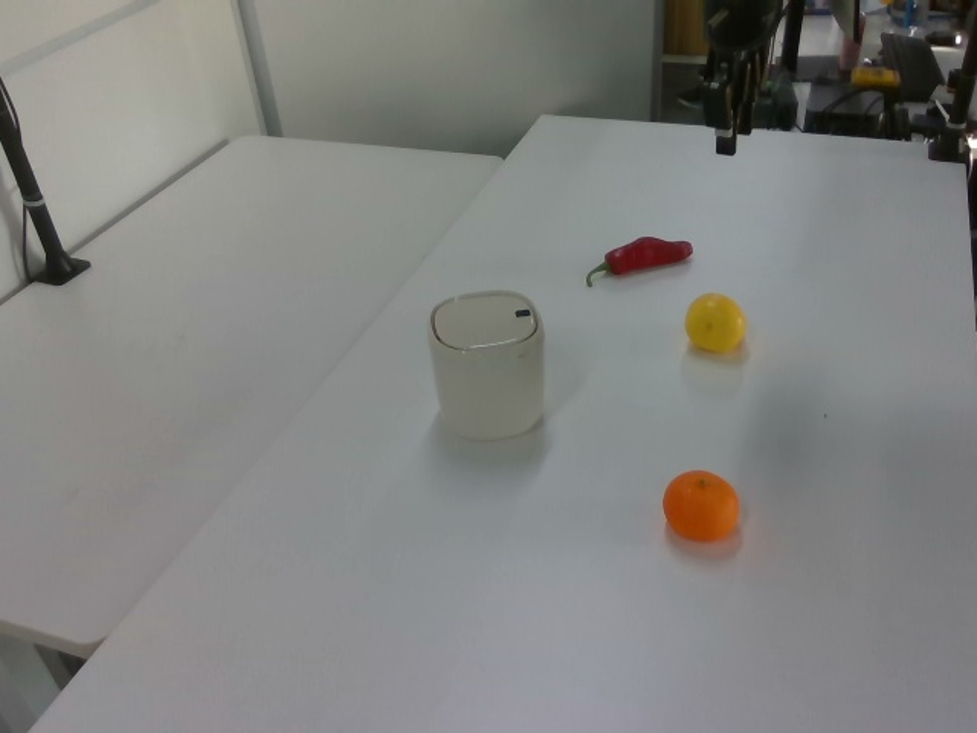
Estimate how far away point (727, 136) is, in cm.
102.1
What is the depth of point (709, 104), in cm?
97.7
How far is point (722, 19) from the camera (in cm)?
93.6
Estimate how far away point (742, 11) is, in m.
0.923
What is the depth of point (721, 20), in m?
0.938
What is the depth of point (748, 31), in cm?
93.6
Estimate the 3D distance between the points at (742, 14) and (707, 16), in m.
0.039
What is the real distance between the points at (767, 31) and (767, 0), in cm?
3.0
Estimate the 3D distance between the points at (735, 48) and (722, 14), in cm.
3.6
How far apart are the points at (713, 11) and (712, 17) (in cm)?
0.8
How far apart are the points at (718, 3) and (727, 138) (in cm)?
14.6
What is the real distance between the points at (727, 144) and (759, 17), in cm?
14.3
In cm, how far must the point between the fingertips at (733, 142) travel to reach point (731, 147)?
3.0
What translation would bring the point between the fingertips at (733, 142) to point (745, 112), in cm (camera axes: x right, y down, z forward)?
1.2, -3.3, -0.8
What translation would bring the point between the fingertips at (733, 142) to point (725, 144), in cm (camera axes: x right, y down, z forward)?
-1.7, 1.0, -3.3
